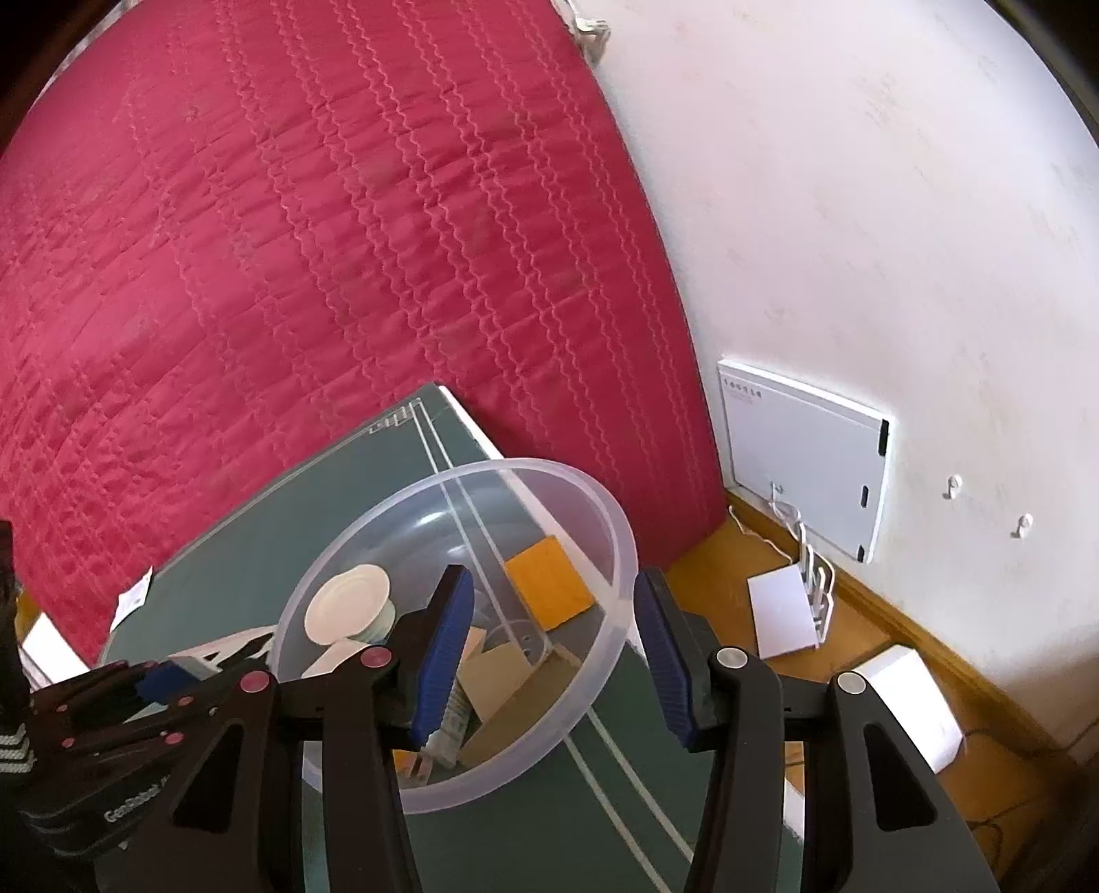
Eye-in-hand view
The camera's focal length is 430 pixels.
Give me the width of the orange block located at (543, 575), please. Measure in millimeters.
roughly 30 mm
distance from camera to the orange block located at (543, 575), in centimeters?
roughly 20.5 cm
